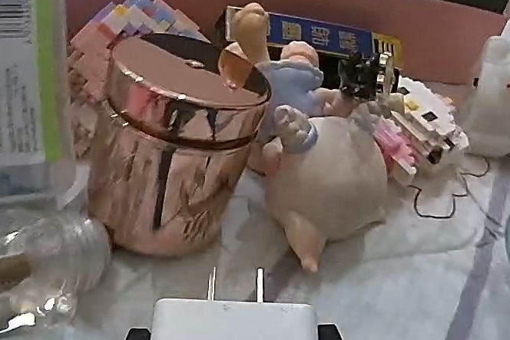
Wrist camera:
the rose-gold canister depth (inches): 4
